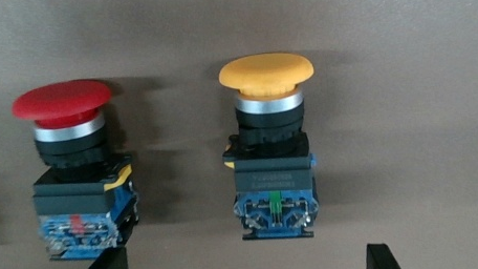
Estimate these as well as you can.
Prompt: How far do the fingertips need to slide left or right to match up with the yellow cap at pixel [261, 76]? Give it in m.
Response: 0.006 meters right

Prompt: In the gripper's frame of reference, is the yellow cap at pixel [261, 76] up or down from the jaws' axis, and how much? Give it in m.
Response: 0.071 meters up

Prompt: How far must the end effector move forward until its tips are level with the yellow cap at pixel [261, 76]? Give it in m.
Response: 0.008 meters

